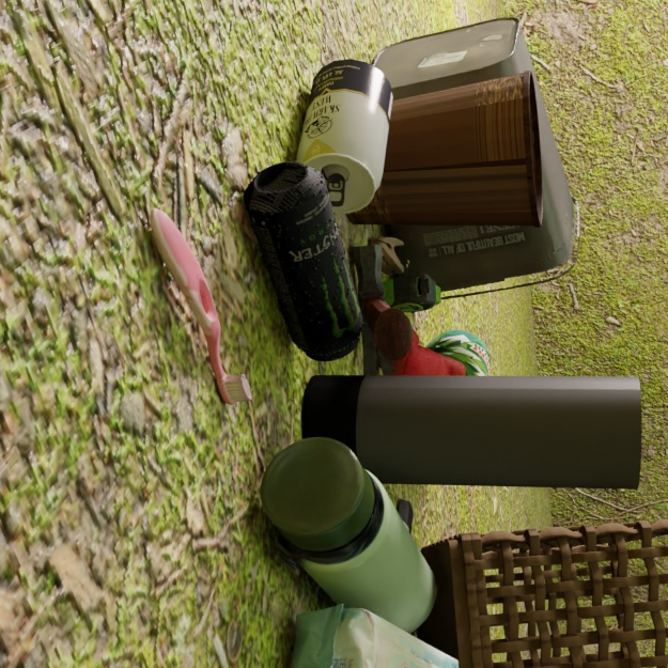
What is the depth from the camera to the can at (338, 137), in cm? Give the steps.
Edge pixels: (358, 60), (335, 212)
Physical span parallel to the image plane: about 11.6 cm
Apparent span = sqrt((358 - 335)^2 + (212 - 60)^2) = 154 px
Focal length: about 980 px
Distance = focal length * physical span / apparent span = 980 * 11.6 / 154 = 73.8 cm
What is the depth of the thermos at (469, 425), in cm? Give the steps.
Edge pixels: (300, 432), (640, 432)
Physical span parallel to the image plane: about 25.3 cm
Apparent span = 640 - 300 = 340 px
Distance = focal length * physical span / apparent span = 980 * 25.3 / 340 = 72.9 cm
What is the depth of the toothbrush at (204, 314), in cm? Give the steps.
Edge pixels: (158, 209), (241, 401)
Physical span parallel to the image plane: about 11.2 cm
Apparent span = sqrt((241 - 158)^2 + (401 - 209)^2) = 209 px
Distance = focal length * physical span / apparent span = 980 * 11.2 / 209 = 52.5 cm
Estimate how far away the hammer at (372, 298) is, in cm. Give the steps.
Edge pixels: (370, 242), (386, 374)
Physical span parallel to the image plane: about 10.0 cm
Apparent span = sqrt((386 - 370)^2 + (374 - 242)^2) = 133 px
Distance = focal length * physical span / apparent span = 980 * 10.0 / 133 = 73.7 cm
